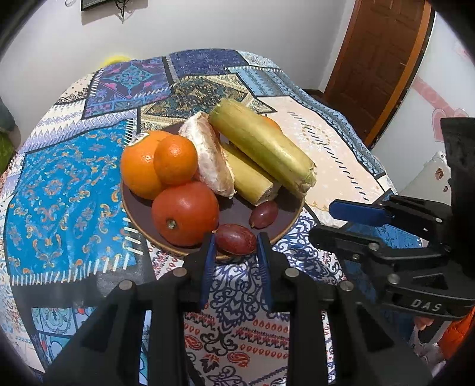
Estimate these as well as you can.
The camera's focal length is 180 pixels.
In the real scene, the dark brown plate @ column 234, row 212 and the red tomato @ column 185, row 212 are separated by 66 mm, point to point.
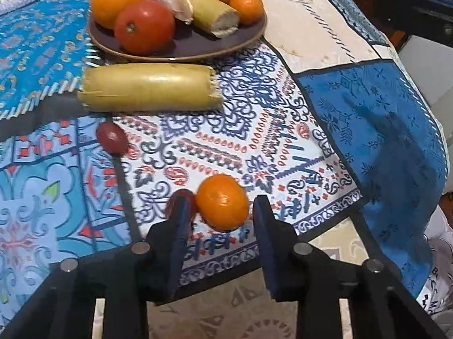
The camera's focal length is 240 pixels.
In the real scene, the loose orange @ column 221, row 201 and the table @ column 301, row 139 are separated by 92 mm, point to point.
